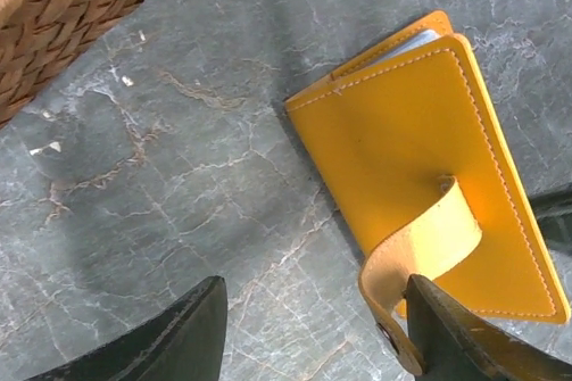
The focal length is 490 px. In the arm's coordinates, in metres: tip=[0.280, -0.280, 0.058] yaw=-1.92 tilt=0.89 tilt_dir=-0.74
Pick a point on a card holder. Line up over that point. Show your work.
Card holder: at (396, 121)
Going straight down, the gripper lands at: (265, 264)
Gap right in the picture ≈ 0.028 m
Gap up in the picture ≈ 0.051 m
Picture right, in the arm's axes = (cos(yaw), sin(yaw)) = (cos(-1.92), sin(-1.92)) = (-0.342, -0.940)
Picture up, in the arm's axes = (-sin(yaw), cos(yaw)) = (0.940, -0.342)
Move = gap right · picture right + gap up · picture up = 0.028 · (-0.342, -0.940) + 0.051 · (0.940, -0.342) = (0.038, -0.044) m
Goal = tip + move = (0.280, -0.280) + (0.038, -0.044) = (0.318, -0.324) m
Distance to move = √(0.038² + (-0.044)²) = 0.058 m
Lined up before the move (within 0.02 m)? 0.058 ≥ 0.02, so no
